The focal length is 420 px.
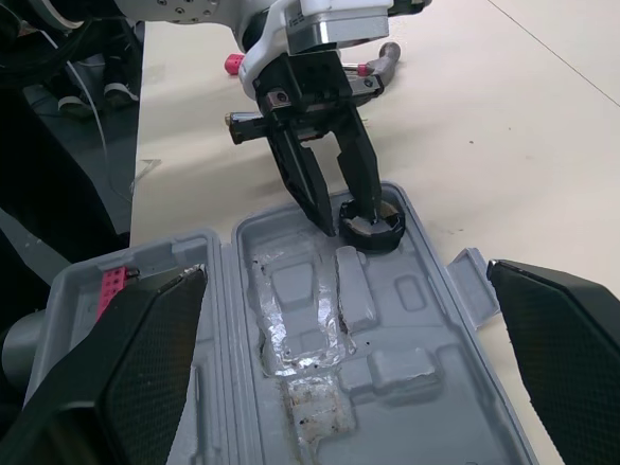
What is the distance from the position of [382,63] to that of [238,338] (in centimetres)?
29.0

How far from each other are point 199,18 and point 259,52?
0.218ft

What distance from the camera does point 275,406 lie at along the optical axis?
0.21m

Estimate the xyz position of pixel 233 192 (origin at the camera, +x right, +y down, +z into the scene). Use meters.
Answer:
(-0.061, -0.032, 0.334)

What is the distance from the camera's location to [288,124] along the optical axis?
0.801ft

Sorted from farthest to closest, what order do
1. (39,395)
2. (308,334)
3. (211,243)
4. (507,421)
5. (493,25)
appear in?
(493,25)
(211,243)
(308,334)
(507,421)
(39,395)

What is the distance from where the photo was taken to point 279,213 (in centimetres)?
28.4

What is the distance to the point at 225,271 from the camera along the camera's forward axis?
10.52 inches

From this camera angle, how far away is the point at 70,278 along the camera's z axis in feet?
0.91

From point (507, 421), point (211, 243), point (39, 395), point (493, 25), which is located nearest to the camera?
point (39, 395)

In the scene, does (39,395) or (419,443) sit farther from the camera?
(419,443)

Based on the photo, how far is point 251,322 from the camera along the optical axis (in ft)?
0.80

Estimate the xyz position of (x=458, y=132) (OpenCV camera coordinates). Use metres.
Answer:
(0.122, -0.082, 0.342)

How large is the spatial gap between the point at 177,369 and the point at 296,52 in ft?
0.54

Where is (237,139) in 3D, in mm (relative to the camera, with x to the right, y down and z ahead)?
(-45, -58, 258)

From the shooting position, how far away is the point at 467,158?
32.0 cm

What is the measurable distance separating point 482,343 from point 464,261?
47 mm

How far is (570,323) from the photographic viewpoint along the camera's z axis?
0.231 feet

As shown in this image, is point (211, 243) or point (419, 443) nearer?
point (419, 443)

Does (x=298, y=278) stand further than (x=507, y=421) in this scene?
Yes

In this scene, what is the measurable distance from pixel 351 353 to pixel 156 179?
235mm

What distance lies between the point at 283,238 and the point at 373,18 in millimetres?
147

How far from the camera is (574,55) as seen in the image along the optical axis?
39.1 cm
